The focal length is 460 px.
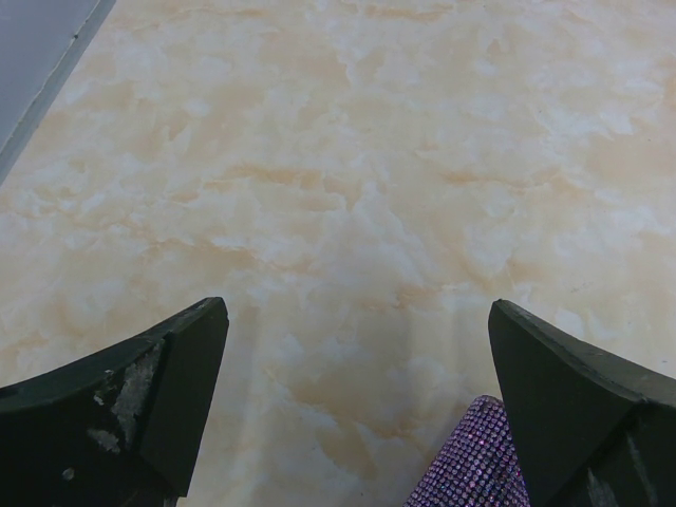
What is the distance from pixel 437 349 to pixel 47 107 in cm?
27.4

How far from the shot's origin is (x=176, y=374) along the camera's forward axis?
11.1 centimetres

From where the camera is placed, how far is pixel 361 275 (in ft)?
0.718

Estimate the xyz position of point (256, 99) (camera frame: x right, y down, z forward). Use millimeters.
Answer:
(-48, -91, 271)

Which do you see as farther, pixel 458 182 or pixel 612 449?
pixel 458 182

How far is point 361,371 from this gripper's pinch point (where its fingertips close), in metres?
0.060

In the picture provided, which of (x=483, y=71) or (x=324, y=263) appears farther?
(x=483, y=71)

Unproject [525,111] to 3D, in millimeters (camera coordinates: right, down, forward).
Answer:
(108, -82, 258)

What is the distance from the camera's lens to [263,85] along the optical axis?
0.906 feet

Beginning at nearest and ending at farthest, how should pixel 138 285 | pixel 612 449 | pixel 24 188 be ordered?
pixel 612 449 → pixel 138 285 → pixel 24 188

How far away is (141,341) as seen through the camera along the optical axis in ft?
0.344

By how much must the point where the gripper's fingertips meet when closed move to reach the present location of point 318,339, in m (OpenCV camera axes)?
(-0.014, 0.019, 0.057)

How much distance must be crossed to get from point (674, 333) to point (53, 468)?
234mm

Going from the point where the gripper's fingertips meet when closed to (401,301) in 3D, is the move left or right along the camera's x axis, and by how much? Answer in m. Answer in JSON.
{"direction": "right", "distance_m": 0.025}

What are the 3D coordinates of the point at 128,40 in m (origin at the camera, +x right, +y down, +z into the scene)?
(-0.136, -0.139, 0.299)

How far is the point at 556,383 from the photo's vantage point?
9.6cm

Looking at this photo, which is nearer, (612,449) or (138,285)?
(612,449)

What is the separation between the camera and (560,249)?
22.0 centimetres

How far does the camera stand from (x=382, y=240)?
22.7 cm

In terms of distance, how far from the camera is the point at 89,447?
76 millimetres

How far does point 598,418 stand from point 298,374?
13.9 cm

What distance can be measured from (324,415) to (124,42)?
0.267 m

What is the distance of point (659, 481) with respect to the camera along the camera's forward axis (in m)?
0.063

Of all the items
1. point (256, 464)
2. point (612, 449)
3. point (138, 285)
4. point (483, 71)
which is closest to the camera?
point (612, 449)

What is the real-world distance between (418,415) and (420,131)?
152mm

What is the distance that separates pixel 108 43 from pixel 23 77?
6.0 cm

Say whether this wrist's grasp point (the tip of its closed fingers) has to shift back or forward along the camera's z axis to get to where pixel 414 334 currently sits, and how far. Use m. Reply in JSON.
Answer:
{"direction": "forward", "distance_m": 0.056}
